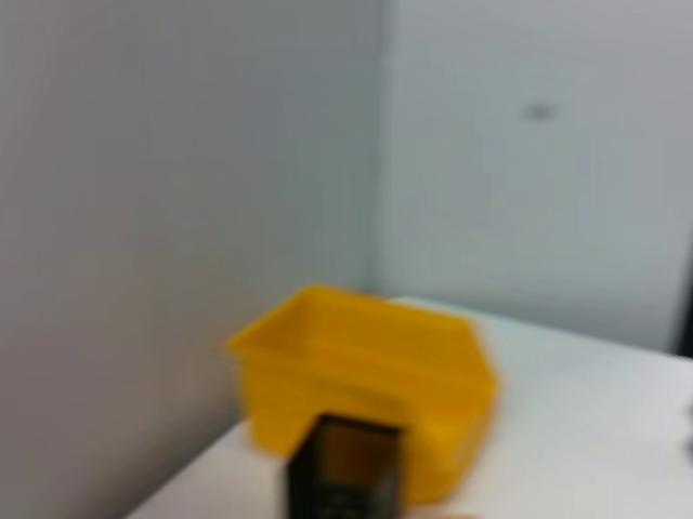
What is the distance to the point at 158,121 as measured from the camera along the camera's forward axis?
0.549 metres

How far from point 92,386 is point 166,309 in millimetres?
92

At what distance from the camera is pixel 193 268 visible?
62.3cm

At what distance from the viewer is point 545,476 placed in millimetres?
591

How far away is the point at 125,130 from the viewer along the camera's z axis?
0.522m

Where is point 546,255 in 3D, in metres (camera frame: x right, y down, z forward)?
(0.265, -0.009, 0.848)

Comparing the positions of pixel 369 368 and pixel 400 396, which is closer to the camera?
pixel 400 396

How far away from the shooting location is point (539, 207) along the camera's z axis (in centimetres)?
82.9

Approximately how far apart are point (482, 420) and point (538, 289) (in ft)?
1.083

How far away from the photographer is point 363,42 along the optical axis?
793 millimetres

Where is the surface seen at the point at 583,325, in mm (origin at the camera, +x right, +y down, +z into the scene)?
(316, 83, 860)

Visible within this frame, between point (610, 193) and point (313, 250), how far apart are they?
35.8 cm

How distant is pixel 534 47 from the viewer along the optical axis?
0.766 metres

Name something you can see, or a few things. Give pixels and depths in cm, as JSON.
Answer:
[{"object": "trash can", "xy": [369, 362], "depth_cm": 67.4}, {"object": "pen holder", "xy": [343, 471], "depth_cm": 51.9}]

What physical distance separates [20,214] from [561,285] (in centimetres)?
64.4

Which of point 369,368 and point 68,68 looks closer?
point 68,68

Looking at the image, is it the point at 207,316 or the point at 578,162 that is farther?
the point at 578,162

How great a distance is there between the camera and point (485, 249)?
2.888 feet
